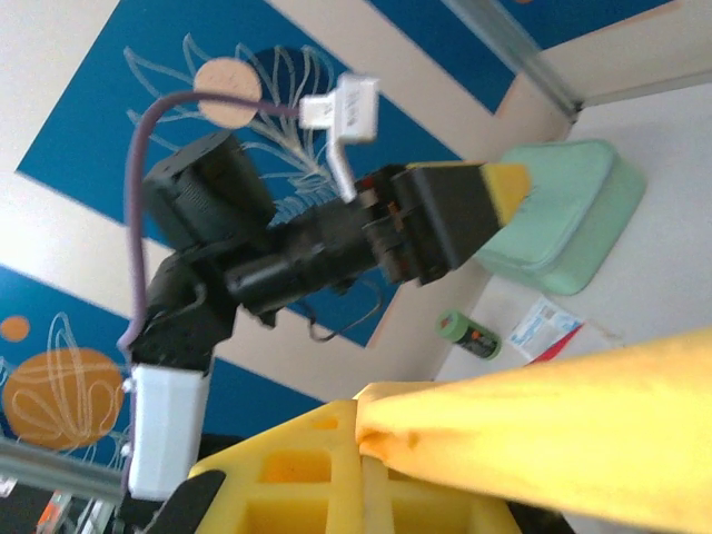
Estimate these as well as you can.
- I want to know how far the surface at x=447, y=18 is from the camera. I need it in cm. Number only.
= 78.7
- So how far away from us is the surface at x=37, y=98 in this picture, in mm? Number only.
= 587
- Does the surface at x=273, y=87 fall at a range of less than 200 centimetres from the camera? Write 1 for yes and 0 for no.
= 1
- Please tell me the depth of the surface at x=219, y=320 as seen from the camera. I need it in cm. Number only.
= 29.4
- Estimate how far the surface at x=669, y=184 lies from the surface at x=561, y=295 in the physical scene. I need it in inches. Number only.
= 8.6
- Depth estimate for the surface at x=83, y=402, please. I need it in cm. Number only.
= 66.6
